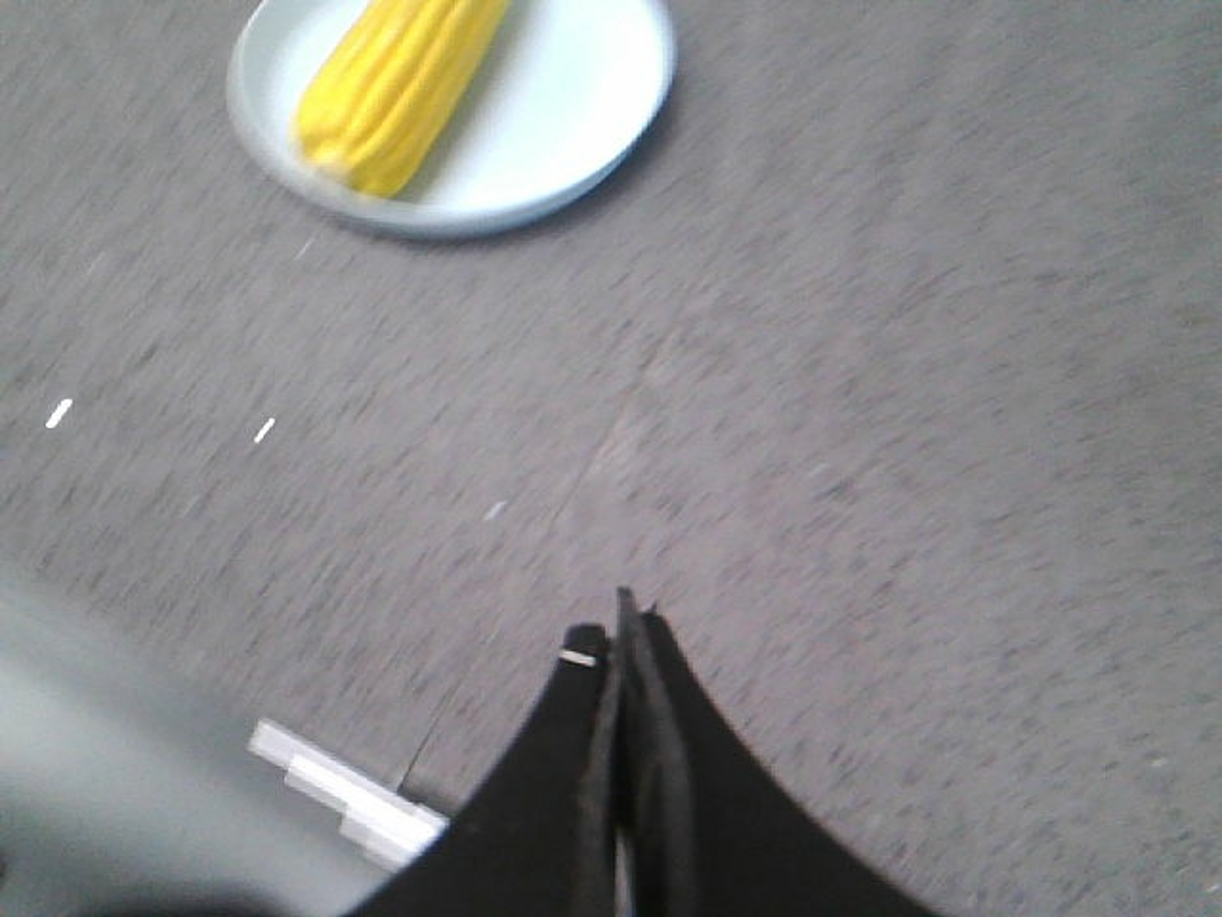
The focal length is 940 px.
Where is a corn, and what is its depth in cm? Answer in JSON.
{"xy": [384, 96], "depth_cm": 35.2}
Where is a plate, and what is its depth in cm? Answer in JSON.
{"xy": [575, 77], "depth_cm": 42.7}
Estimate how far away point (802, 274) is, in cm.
37.5
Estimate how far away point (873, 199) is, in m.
0.40
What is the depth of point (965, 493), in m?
0.33
